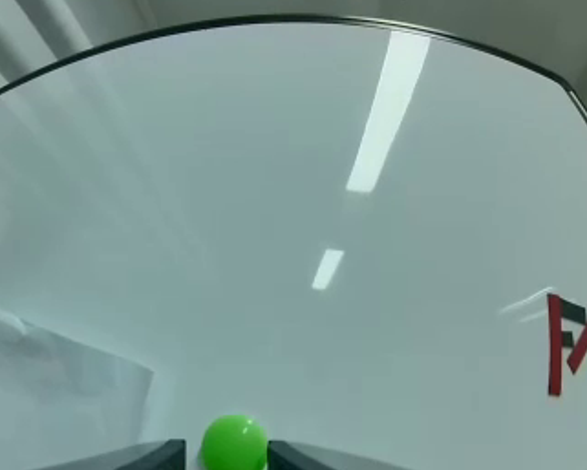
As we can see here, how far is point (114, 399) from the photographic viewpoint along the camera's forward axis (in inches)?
3.99

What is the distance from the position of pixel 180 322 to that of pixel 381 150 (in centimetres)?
16.4

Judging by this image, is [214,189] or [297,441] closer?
[297,441]

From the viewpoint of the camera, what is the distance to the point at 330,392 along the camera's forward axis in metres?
0.114

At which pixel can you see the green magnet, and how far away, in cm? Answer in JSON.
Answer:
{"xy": [233, 450], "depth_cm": 9.6}

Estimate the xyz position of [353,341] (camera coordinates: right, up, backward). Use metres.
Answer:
(0.030, -0.049, -0.126)

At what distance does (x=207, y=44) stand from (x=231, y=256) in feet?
0.837

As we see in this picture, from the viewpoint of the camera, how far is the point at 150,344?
118mm

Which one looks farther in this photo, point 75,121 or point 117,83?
point 117,83

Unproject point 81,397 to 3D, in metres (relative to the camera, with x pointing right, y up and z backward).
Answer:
(-0.109, -0.083, -0.099)

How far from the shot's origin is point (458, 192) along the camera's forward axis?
17.6cm

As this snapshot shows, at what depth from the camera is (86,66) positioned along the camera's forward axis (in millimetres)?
274

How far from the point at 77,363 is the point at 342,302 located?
14.7 cm

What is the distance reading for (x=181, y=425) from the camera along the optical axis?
0.327 ft

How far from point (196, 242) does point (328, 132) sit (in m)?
0.117

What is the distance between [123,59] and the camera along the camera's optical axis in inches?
10.63

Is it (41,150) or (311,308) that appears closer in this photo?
(311,308)

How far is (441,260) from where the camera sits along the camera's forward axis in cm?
15.1
